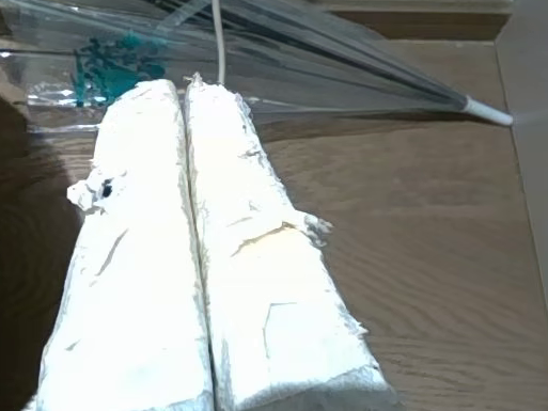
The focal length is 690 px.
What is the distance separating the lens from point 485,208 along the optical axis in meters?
0.816

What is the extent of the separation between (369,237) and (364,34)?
223mm

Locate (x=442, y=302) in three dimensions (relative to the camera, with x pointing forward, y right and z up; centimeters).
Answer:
(77.6, 16.8, -9.9)

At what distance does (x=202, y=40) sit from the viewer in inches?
28.03

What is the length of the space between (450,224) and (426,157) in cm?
8.0

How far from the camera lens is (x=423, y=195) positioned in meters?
0.812

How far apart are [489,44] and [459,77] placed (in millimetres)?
62

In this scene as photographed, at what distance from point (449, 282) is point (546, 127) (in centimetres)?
18.8

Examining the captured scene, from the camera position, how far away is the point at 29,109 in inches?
30.50

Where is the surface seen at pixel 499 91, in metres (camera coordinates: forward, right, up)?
(0.872, 0.257, 0.136)

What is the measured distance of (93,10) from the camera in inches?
27.17

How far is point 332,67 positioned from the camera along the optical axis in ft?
2.537

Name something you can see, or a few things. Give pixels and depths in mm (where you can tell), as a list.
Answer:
- clear folded umbrella [182,3]
- wood floor [449,271]: 788 mm

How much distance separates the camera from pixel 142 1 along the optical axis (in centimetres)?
69.3

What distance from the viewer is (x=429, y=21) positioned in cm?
85.5
